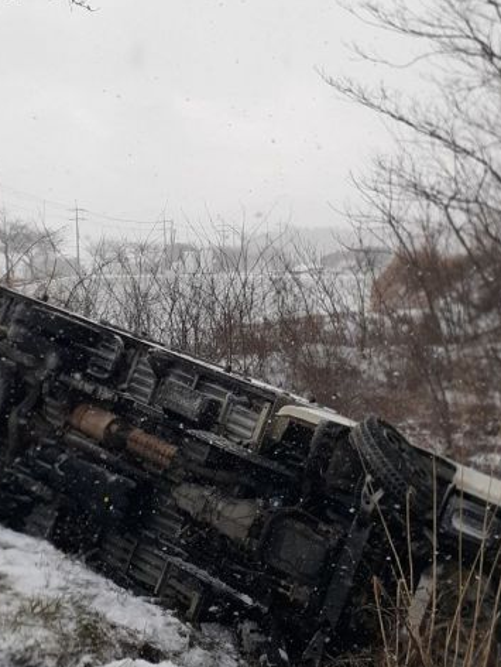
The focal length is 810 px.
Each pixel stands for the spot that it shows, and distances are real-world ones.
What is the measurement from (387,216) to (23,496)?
16.3 ft

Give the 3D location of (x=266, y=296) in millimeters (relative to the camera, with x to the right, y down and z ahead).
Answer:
(184, -489, 10577)

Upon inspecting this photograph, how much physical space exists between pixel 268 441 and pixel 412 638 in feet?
5.87

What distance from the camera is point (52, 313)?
6187mm

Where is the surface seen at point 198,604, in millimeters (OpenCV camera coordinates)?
(-337, 1699, 5145)

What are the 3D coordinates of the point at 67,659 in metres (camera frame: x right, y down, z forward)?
(-0.95, 1.68, 4.17)

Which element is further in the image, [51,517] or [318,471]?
[51,517]

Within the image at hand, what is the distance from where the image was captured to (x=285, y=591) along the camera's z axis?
4779 mm

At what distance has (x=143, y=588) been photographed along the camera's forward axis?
18.1 feet

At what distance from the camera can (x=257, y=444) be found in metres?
5.08

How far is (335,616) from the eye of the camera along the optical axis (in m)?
4.54

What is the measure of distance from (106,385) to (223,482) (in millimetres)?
1242

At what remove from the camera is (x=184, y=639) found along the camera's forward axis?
4.98m

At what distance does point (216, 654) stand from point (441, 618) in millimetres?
1522

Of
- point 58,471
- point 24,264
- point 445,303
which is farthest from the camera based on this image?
point 24,264

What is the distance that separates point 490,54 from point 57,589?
18.7 ft

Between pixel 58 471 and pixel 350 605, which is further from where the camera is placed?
pixel 58 471

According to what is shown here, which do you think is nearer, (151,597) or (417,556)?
(417,556)

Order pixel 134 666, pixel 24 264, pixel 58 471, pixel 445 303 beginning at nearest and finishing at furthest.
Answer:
1. pixel 134 666
2. pixel 58 471
3. pixel 445 303
4. pixel 24 264

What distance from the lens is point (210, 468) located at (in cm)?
526

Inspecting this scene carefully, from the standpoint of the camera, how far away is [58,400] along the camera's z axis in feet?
19.9

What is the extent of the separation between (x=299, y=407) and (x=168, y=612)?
5.28 feet

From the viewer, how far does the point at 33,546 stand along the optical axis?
5830 millimetres
